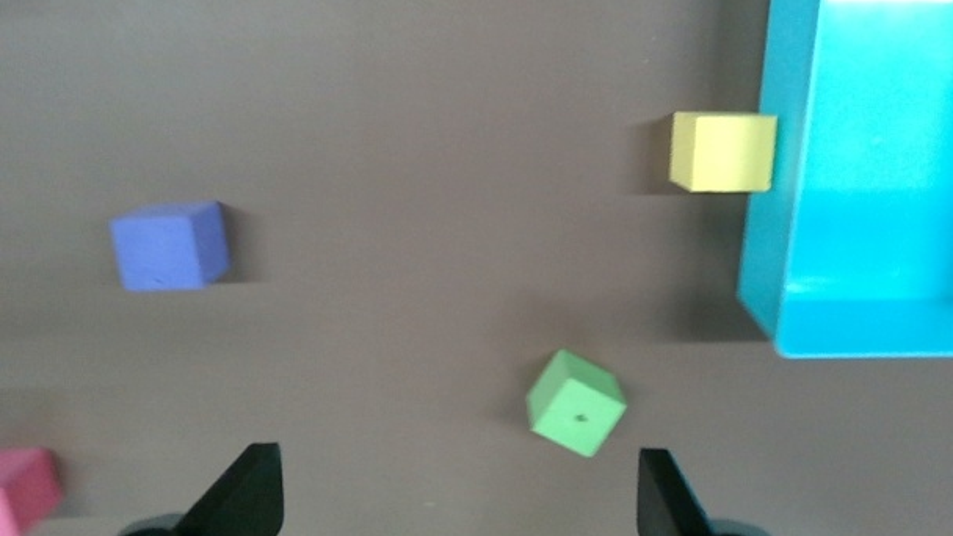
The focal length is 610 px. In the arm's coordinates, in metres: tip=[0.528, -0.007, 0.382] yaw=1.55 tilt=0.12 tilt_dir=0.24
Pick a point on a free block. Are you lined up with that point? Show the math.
Free block: at (168, 245)
Where the gripper would land: (474, 206)
Gap right in the picture ~ -0.244 m
Gap up in the picture ~ -0.016 m
Picture right, in the arm's axes = (cos(yaw), sin(yaw)) = (cos(1.55), sin(1.55)) = (0.021, 1.000)
Picture up, in the arm's axes = (-sin(yaw), cos(yaw)) = (-1.000, 0.021)
Move = gap right * picture right + gap up * picture up = -0.244 * (0.021, 1.000) + (-0.016) * (-1.000, 0.021) = (0.011, -0.244) m
New position = tip + move = (0.528, -0.007) + (0.011, -0.244) = (0.539, -0.251) m
Distance to move = sqrt(0.011**2 + (-0.244)**2) = 0.244 m
Lined up (within 0.02 m)? 0.244 >= 0.02, so no
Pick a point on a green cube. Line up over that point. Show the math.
Green cube: at (576, 402)
Where the gripper would land: (474, 206)
Gap right in the picture ~ 0.084 m
Gap up in the picture ~ -0.165 m
Picture right, in the arm's axes = (cos(yaw), sin(yaw)) = (cos(1.55), sin(1.55)) = (0.021, 1.000)
Picture up, in the arm's axes = (-sin(yaw), cos(yaw)) = (-1.000, 0.021)
Move = gap right * picture right + gap up * picture up = 0.084 * (0.021, 1.000) + (-0.165) * (-1.000, 0.021) = (0.167, 0.081) m
New position = tip + move = (0.528, -0.007) + (0.167, 0.081) = (0.695, 0.074) m
Distance to move = sqrt(0.167**2 + 0.081**2) = 0.186 m
Lined up already (within 0.02 m)? 0.186 >= 0.02, so no
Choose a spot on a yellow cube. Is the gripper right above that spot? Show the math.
Yellow cube: at (723, 151)
Where the gripper would land: (474, 206)
Gap right in the picture ~ 0.198 m
Gap up in the picture ~ 0.051 m
Picture right, in the arm's axes = (cos(yaw), sin(yaw)) = (cos(1.55), sin(1.55)) = (0.021, 1.000)
Picture up, in the arm's axes = (-sin(yaw), cos(yaw)) = (-1.000, 0.021)
Move = gap right * picture right + gap up * picture up = 0.198 * (0.021, 1.000) + 0.051 * (-1.000, 0.021) = (-0.047, 0.199) m
New position = tip + move = (0.528, -0.007) + (-0.047, 0.199) = (0.481, 0.192) m
Distance to move = sqrt((-0.047)**2 + 0.199**2) = 0.204 m
Lined up (within 0.02 m)? 0.204 >= 0.02, so no
